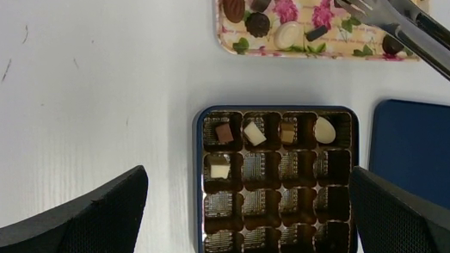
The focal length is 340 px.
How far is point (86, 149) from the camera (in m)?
0.358
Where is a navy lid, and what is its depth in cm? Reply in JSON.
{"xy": [427, 154], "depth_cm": 47.9}
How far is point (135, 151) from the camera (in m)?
0.372
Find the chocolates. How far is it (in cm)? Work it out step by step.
Position in the image: (258, 23)
Endpoints: (257, 12), (257, 37)
Span in pixels = 37 − 12 = 25 px
Actual span ≈ 2.8 cm
Distance = focal length × actual span ÷ span in pixels = 340 × 2.8 ÷ 25 = 38.1 cm
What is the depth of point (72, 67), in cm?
35.1
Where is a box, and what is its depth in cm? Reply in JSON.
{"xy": [201, 187], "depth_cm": 34.2}
